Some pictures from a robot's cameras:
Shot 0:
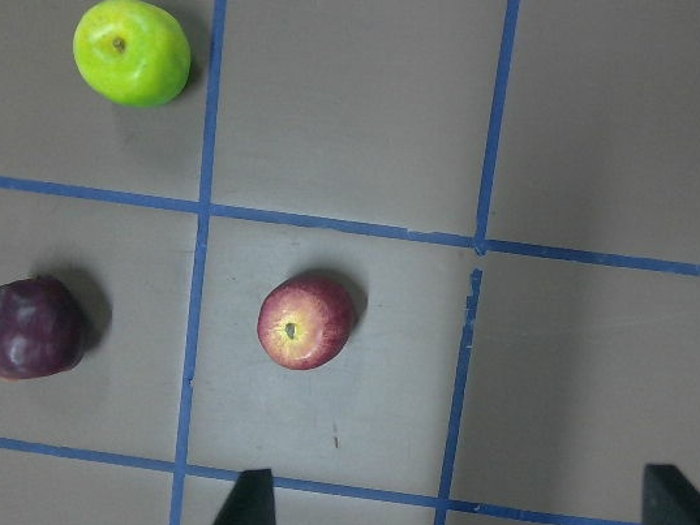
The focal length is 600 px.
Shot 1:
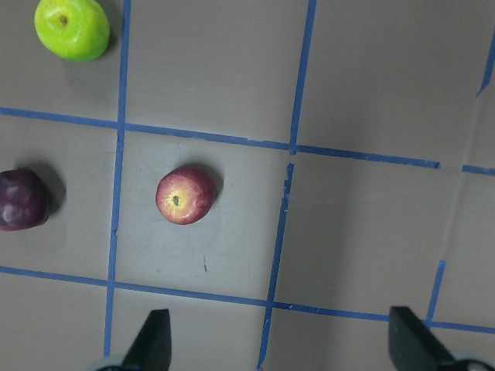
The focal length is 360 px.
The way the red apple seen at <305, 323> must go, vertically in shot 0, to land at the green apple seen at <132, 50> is up.
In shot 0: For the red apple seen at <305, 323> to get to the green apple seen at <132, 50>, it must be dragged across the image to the left.
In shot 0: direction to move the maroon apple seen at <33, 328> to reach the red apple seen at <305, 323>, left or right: right
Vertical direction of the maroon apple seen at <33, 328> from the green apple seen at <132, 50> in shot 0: down
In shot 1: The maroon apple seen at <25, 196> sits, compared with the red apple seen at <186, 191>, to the left in the photo.
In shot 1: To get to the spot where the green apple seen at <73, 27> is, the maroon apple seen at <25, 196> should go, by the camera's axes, 85 millimeters to the right, 197 millimeters up and 47 millimeters back.
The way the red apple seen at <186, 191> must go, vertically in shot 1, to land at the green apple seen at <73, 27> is up.
